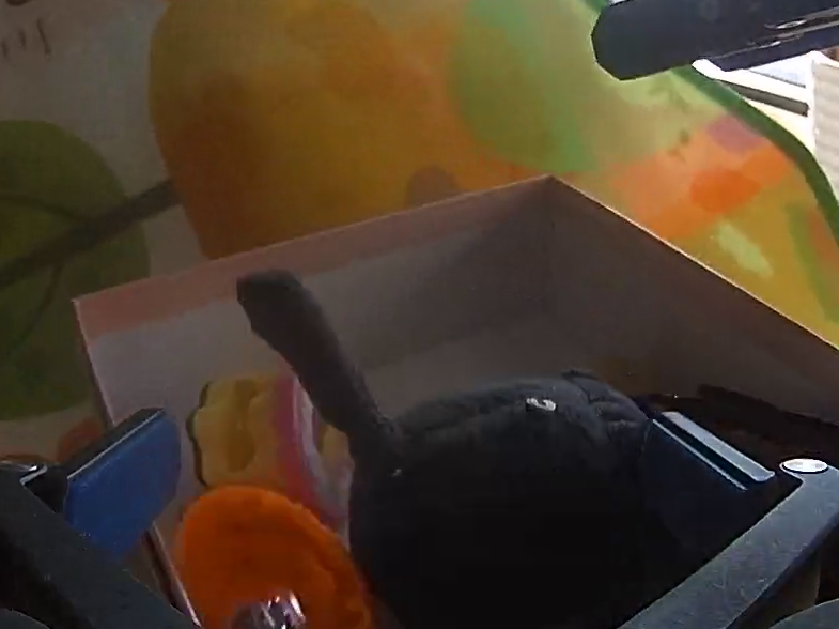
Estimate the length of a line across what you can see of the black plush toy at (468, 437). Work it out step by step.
True span ≈ 6.9 cm
Opposite edges: (352, 490), (596, 380)
Span in pixels = √((596 − 352)² + (490 − 380)²) = 268 px
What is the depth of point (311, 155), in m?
0.341
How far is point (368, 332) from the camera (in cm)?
30.4
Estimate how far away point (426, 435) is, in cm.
19.0
